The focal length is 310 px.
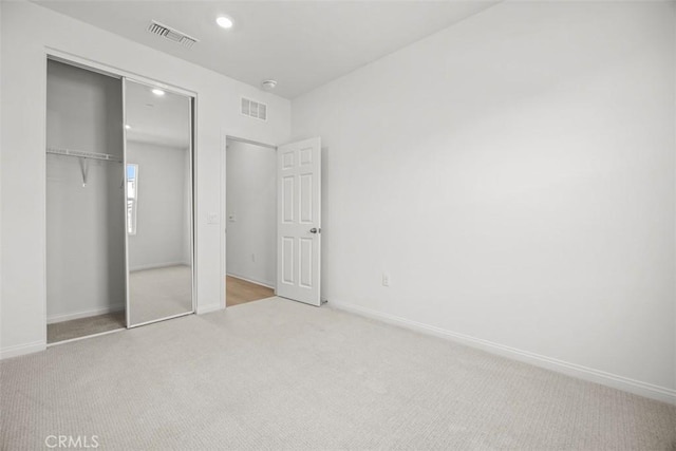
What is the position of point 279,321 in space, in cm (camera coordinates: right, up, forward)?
(-62, -102, 323)

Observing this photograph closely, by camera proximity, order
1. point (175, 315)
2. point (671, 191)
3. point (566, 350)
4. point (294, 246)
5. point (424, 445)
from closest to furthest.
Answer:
point (424, 445) < point (671, 191) < point (566, 350) < point (175, 315) < point (294, 246)

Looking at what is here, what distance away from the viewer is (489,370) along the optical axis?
7.34 feet

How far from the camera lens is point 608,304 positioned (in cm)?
203

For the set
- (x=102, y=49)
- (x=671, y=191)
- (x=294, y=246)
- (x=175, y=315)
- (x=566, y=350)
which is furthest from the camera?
(x=294, y=246)

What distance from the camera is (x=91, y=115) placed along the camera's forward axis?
3396mm

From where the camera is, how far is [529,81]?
2316 millimetres

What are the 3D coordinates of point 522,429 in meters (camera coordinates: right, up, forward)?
(0.98, -1.08, 1.62)

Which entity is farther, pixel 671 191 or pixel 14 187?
pixel 14 187

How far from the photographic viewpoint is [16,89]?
2.36 m

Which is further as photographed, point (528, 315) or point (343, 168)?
point (343, 168)

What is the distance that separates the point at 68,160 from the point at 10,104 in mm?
1031

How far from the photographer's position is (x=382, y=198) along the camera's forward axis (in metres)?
3.30

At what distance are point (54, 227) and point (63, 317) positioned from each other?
0.96 metres

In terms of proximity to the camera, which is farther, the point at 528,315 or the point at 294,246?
the point at 294,246

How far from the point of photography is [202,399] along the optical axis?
1.85 meters

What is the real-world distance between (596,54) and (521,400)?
2315mm

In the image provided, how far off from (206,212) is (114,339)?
1.49 m

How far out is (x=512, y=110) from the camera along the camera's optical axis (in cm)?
240

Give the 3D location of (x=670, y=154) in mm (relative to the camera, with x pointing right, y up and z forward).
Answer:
(1985, 423, 1823)

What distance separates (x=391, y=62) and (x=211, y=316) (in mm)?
3365

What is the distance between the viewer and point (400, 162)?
3.13m

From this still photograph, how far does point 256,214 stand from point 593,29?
15.0 feet
